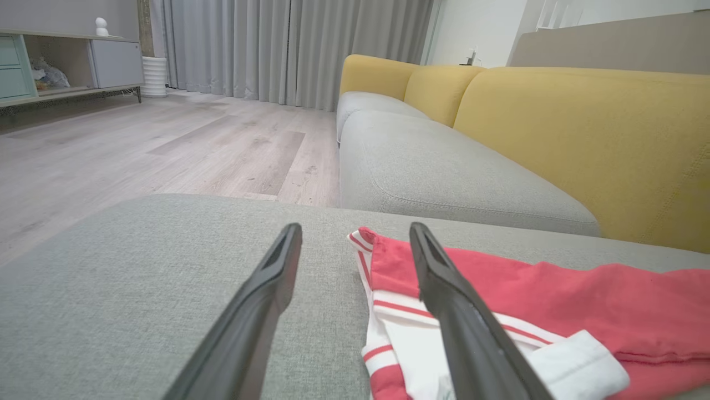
How far into the scene is the garment at [554, 300], counting from the camera? Report lengths in centimeters. No need to be exact. Leave out the unit.
19
Could you estimate how far the wooden floor at [139, 150] is from the camera? Report lengths in centimeters. No need to be exact. Leave out the unit.
137
From where the camera is, is the point at [254, 27] the more distant one compared to the point at [593, 33]? (yes/no)
Yes.
How far away does the point at [445, 32] sit from the point where this was shot? Report lengths in centimeters. No need to be exact. Leave out the unit.
261
What distance separates the yellow backrest at [582, 128] from the camera? Report lengths in centimeters. No need to be exact. Leave out the unit.
72
